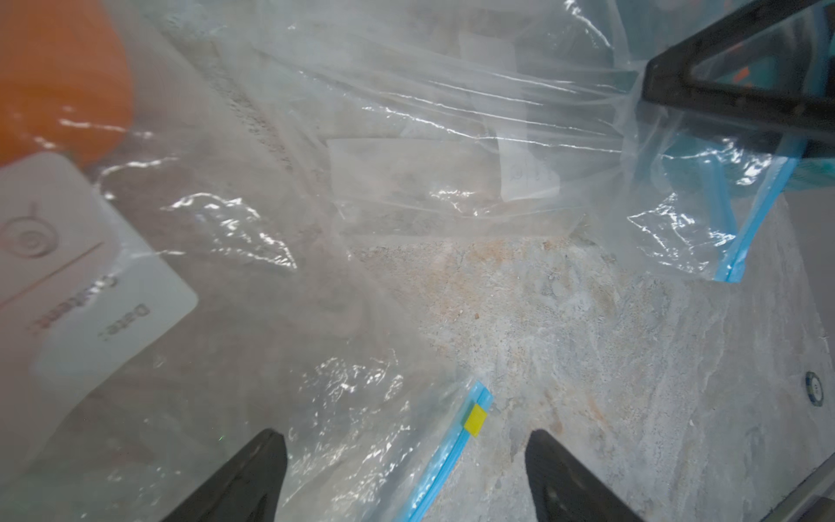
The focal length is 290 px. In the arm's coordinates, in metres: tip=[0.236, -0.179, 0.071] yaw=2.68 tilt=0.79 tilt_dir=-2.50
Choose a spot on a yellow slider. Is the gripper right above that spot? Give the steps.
Yellow slider: pixel (475, 421)
Spot straight below the gripper: (361, 399)
Offset right in the image ≈ 0.067 m
Offset up in the image ≈ -0.015 m
Image right, in the arm's axes = (cos(yaw), sin(yaw)) = (cos(2.68), sin(2.68)) = (-0.895, 0.445)
Image up, in the arm's axes = (-sin(yaw), cos(yaw)) = (-0.445, -0.895)
Move = offset right * image right + offset up * image up = 0.067 * (-0.895, 0.445) + (-0.015) * (-0.445, -0.895) = (-0.053, 0.043) m
New position = tip + move = (0.236, -0.179) + (-0.053, 0.043) = (0.183, -0.136) m
Distance to move = sqrt((-0.053)^2 + 0.043^2) = 0.068 m
Lined up (within 0.02 m)? 0.068 >= 0.02, so no
